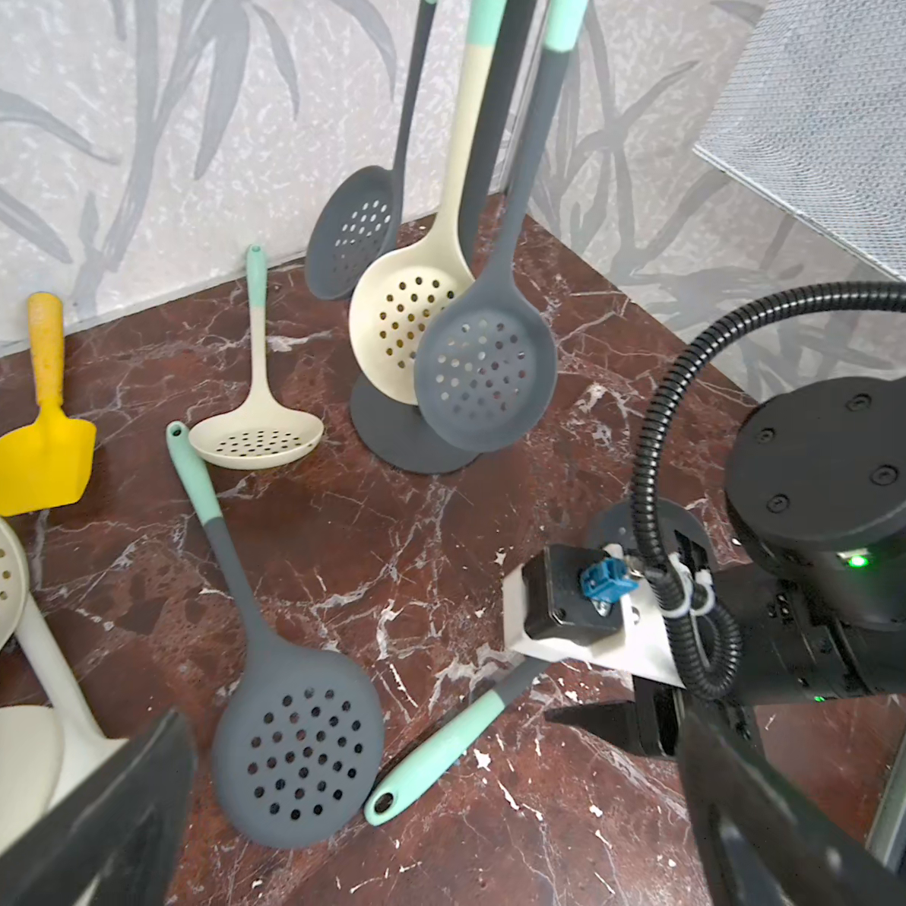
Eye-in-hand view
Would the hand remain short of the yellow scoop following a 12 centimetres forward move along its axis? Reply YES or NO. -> YES
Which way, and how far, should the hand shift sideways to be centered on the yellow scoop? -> left: 29.3 centimetres
